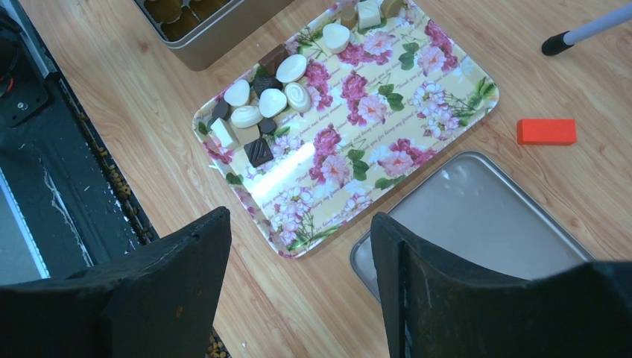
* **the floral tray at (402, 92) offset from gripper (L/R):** Right by 11 cm
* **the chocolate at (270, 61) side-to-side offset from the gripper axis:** Left by 4 cm
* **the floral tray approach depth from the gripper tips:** 23 cm
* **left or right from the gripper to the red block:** Right
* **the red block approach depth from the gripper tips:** 16 cm
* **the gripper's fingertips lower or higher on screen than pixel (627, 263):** Higher
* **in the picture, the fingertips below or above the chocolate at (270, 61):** Below
